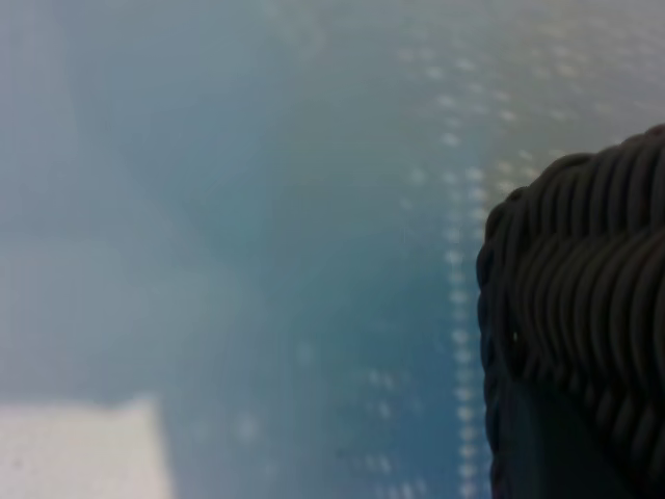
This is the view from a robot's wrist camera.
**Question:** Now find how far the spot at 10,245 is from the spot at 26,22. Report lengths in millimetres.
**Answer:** around 45 mm

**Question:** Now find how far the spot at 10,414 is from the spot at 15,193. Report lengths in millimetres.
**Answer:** around 45 mm

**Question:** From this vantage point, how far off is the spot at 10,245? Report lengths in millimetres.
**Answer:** around 110 mm

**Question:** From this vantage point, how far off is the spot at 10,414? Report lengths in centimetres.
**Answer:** around 11.2 cm

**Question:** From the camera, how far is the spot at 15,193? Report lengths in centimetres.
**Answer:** around 11.0 cm

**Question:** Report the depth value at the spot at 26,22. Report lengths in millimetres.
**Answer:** around 109 mm

